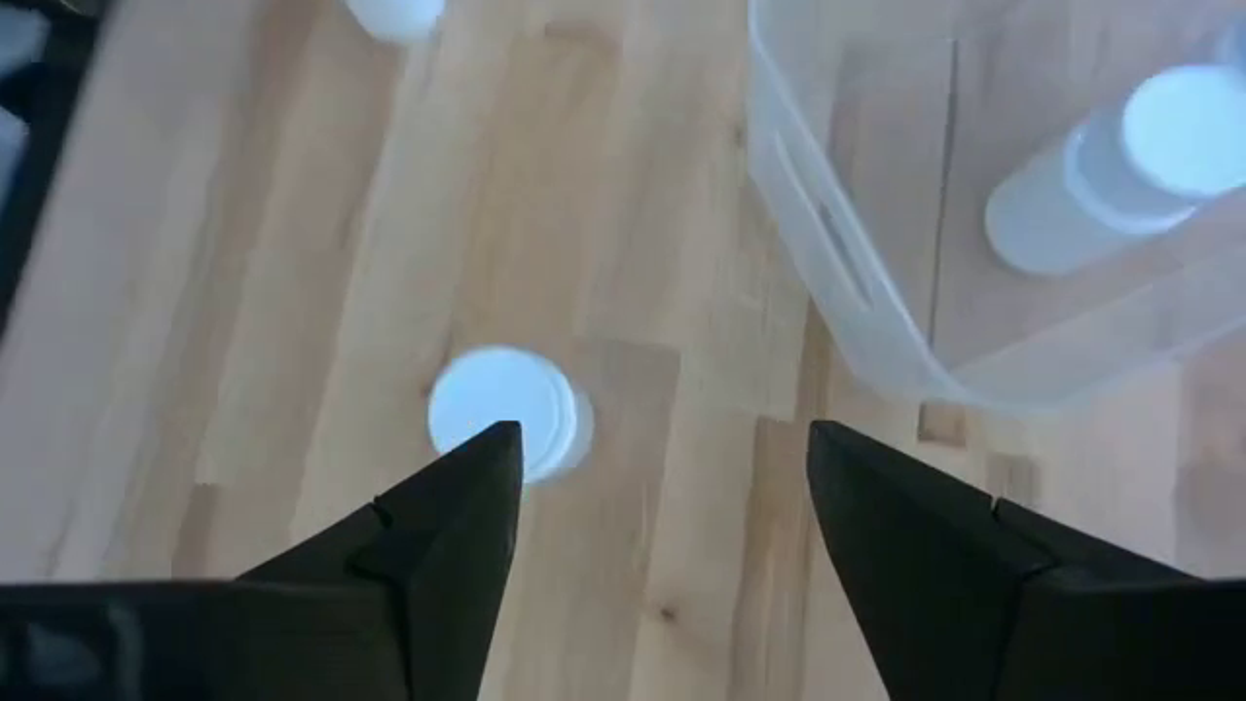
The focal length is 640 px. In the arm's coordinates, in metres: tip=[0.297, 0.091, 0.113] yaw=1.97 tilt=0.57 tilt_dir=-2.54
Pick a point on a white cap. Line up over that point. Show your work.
White cap: pixel (1182, 119)
Spot straight below the gripper: (693, 467)
Gap right in the image ≈ 0.130 m
Gap up in the image ≈ 0.089 m
Image right, in the arm's axes = (cos(yaw), sin(yaw)) = (cos(1.97), sin(1.97)) = (-0.389, 0.921)
Image up, in the arm's axes = (-sin(yaw), cos(yaw)) = (-0.921, -0.389)
Move = gap right · image right + gap up · image up = 0.130 · (-0.389, 0.921) + 0.089 · (-0.921, -0.389) = (-0.133, 0.085) m
New position = tip + move = (0.297, 0.091) + (-0.133, 0.085) = (0.164, 0.176) m
Distance to move = √((-0.133)² + 0.085²) = 0.158 m
Lined up before the move (within 0.02 m)? 0.158 ≥ 0.02, so no
